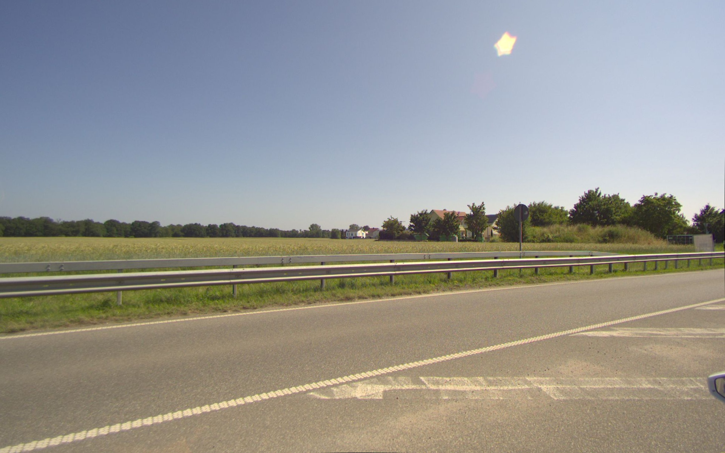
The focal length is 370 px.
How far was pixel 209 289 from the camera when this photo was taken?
327 inches

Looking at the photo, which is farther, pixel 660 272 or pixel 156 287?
pixel 660 272

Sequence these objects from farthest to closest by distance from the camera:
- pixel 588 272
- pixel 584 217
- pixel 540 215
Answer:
pixel 540 215 → pixel 584 217 → pixel 588 272

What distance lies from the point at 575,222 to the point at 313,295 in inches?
2582

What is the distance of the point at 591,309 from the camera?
23.2 feet

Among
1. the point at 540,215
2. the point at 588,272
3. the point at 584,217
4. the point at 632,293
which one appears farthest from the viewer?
the point at 540,215

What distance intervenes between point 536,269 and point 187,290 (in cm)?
1082

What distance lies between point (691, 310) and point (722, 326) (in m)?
1.33

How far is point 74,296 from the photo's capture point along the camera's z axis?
23.1ft

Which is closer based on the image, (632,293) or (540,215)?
(632,293)

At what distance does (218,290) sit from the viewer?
792 cm

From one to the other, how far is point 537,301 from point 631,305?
69.9 inches

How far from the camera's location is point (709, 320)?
20.7ft

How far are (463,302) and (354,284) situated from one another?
2.64 meters

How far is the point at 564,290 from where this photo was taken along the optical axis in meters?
9.22

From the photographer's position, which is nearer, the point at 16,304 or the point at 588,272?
the point at 16,304

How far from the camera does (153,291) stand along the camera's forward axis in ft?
24.5

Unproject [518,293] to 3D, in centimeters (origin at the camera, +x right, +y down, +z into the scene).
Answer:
(359, 145, 870)

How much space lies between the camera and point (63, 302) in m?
6.95

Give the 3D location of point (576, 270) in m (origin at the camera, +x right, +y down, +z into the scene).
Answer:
(8.48, 1.60, 14.93)

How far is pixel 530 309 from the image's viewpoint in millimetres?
6884

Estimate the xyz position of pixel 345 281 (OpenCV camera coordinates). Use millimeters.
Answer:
(-500, 1240, 9245)

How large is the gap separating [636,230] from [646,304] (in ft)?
175
